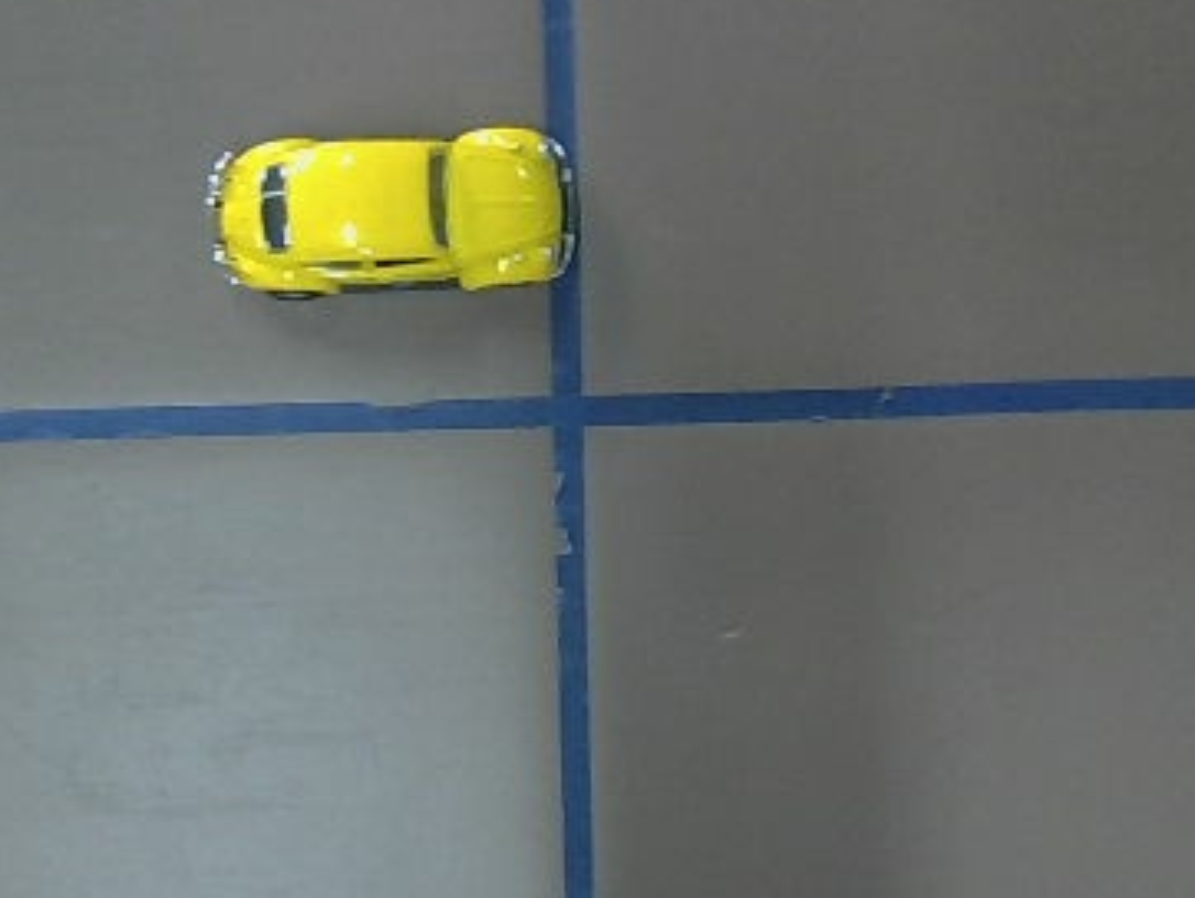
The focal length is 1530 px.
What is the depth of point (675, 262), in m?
0.482
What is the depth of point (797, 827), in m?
0.499
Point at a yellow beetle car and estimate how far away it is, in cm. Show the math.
Location: (318, 219)
Opposite edges: (214, 224), (573, 202)
Size in the image = √((573 - 214)² + (224 - 202)²) = 360 px
Actual size ≈ 10.9 cm
Depth = focal length × actual size / size in the image = 1530 × 10.9 / 360 = 46.3 cm
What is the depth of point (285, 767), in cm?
51.2
